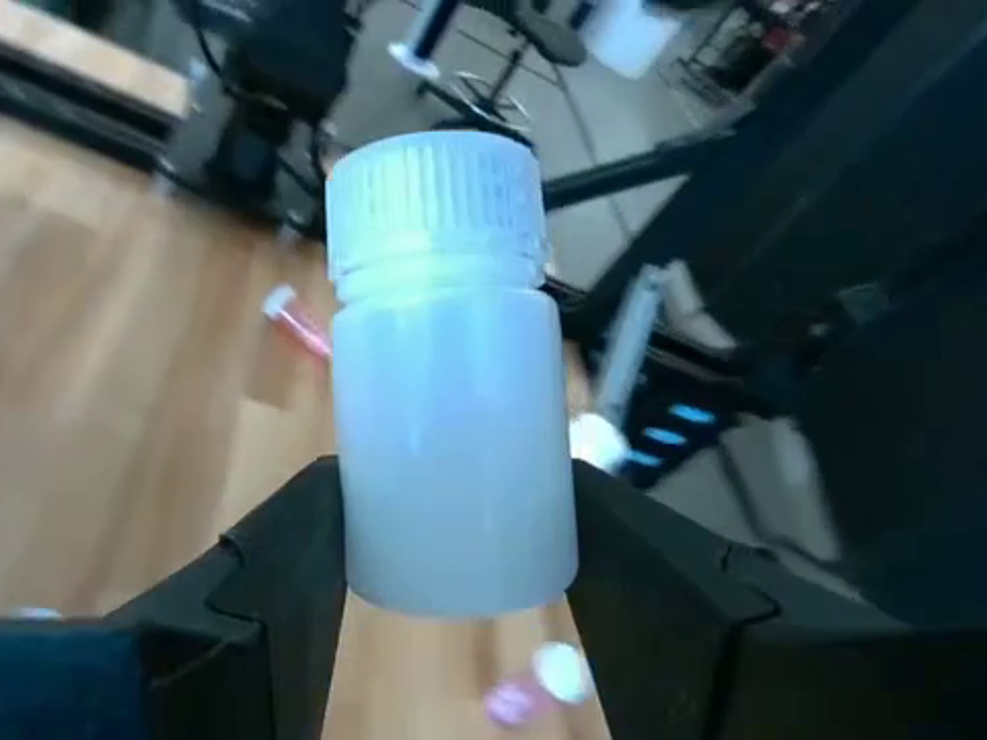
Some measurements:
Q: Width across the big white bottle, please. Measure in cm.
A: 3.3
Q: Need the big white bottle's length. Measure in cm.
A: 6.5
